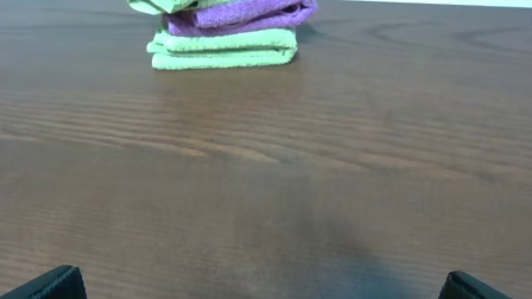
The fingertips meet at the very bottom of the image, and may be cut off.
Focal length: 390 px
finger alignment to the purple cloth @ column 280, row 8: Right by 2.4 centimetres, up by 2.9 centimetres.
the purple cloth @ column 280, row 8 forward separation from the jaw tips along the approach axis: 36.8 centimetres.
